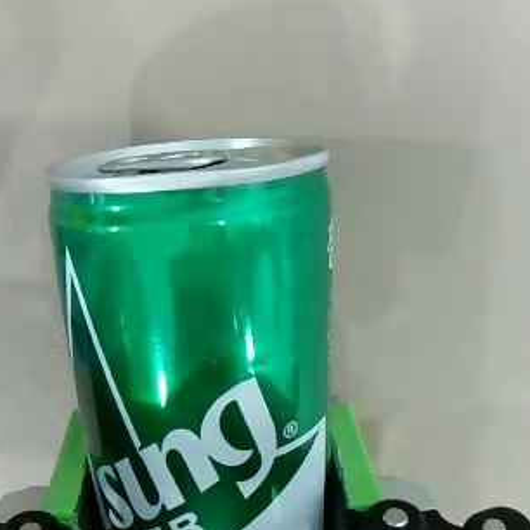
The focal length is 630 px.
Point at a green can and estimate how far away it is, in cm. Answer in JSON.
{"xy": [191, 345], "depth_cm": 9.8}
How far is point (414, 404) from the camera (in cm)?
15.1
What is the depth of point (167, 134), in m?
0.138
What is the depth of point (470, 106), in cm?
12.8
